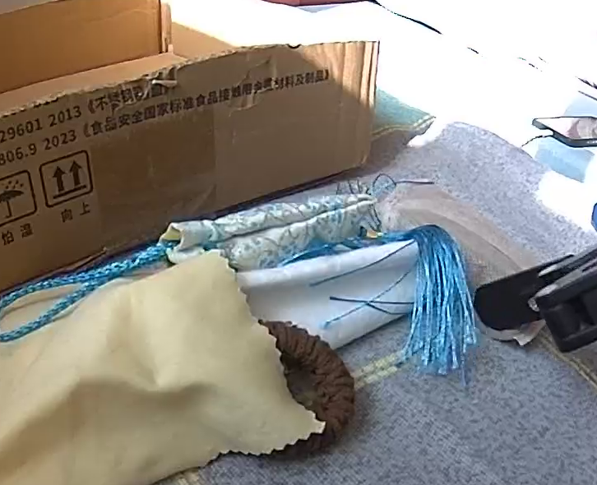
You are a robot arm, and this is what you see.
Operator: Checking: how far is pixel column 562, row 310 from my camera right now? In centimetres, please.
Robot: 15.9 cm
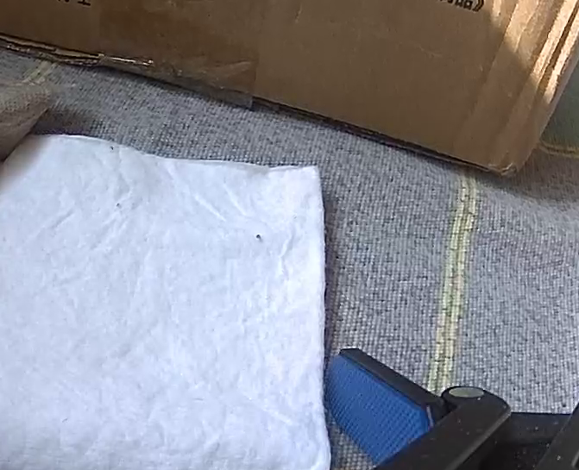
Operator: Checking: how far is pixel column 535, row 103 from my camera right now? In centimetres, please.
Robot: 18.9 cm
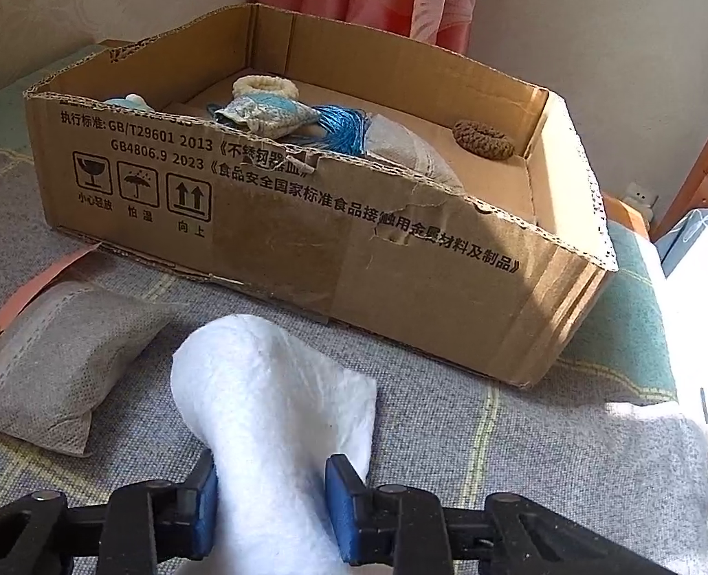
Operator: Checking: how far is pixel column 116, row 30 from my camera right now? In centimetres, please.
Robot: 47.5 cm
